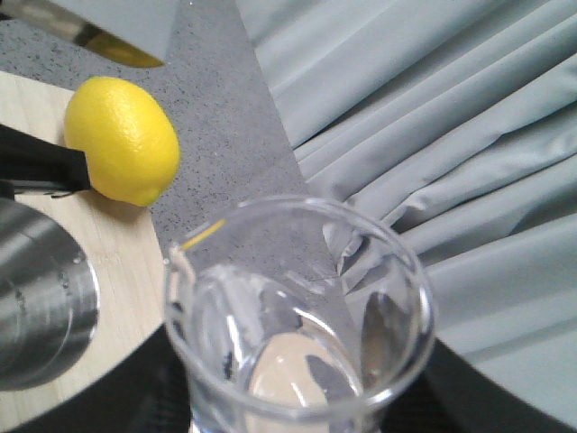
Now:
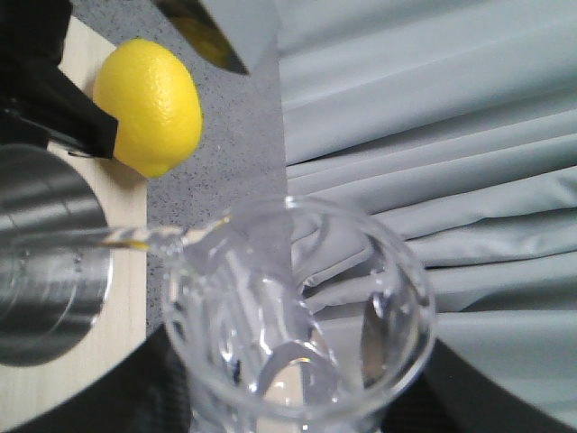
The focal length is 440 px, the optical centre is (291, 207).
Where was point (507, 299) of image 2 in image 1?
[552, 209]
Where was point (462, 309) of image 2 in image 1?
[508, 233]
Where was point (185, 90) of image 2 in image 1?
[148, 112]
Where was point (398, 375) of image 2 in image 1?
on the gripper
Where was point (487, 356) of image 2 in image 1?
[548, 272]
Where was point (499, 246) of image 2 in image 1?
[526, 158]
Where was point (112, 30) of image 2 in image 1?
[72, 78]
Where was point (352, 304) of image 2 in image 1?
moved
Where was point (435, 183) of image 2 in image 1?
[443, 116]
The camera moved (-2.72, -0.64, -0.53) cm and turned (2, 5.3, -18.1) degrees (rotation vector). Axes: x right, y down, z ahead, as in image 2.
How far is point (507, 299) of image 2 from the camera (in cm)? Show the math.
Same point in image 1: (552, 209)
Lens distortion: small
Without the rotation = (552, 209) rotated by (-2, -5.3, 18.1) degrees = (486, 295)
Parallax in x = 486 - 507 = -21 px
Pixels from centre = 486 - 291 = 195 px
Depth = (focal length × move right - pixels from centre × move ahead) / parallax = (440 × (-2.72) - 195 × (-0.53)) / (-21) = (-1196.8 - (-103.35)) / (-21) = -1093.45 / (-21) = 52.1 cm
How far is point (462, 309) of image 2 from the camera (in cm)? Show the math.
Same point in image 1: (508, 233)
Lens distortion: small
Without the rotation = (508, 233) rotated by (-2, -5.3, 18.1) degrees = (441, 305)
Parallax in x = 441 - 462 = -21 px
Pixels from centre = 441 - 291 = 150 px
Depth = (focal length × move right - pixels from centre × move ahead) / parallax = (440 × (-2.72) - 150 × (-0.53)) / (-21) = (-1196.8 - (-79.5)) / (-21) = -1117.3 / (-21) = 53.2 cm
